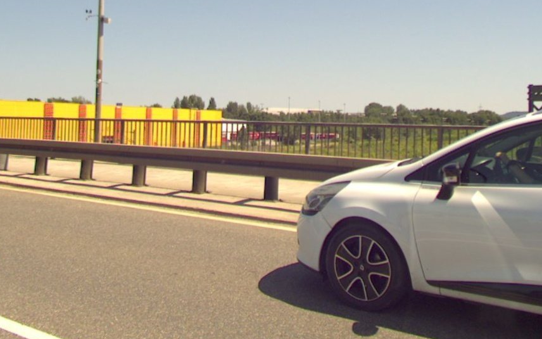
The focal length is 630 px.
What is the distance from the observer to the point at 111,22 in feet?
49.6

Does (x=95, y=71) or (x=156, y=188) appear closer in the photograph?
(x=156, y=188)

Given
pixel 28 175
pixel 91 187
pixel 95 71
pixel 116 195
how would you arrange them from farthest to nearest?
pixel 95 71 → pixel 28 175 → pixel 91 187 → pixel 116 195

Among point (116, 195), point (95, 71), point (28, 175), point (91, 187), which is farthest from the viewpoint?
point (95, 71)

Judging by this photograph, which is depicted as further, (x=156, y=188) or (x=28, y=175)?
(x=28, y=175)

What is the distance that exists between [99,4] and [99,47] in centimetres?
104

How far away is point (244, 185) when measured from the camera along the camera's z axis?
10659mm

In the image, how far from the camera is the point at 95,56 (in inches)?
591

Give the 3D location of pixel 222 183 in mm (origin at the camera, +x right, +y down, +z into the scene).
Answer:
(-846, 220, 10910)

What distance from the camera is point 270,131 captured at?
1184 centimetres

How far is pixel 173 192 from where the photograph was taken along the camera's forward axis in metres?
9.66

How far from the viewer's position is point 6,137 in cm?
881

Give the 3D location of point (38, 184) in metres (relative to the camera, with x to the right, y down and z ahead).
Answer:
(-4.01, 0.24, 10.83)

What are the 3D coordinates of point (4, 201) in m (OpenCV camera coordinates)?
(-3.98, 0.45, 9.42)

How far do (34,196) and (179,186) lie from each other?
2251 mm

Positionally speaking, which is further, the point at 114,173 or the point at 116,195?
the point at 114,173

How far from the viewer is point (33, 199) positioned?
958 cm

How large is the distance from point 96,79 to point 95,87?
0.25 metres

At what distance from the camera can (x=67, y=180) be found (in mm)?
11309

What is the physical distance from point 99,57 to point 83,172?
3.57 m

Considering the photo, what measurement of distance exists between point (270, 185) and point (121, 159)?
8.18ft

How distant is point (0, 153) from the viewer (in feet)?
28.6

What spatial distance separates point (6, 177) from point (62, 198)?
3.52 feet
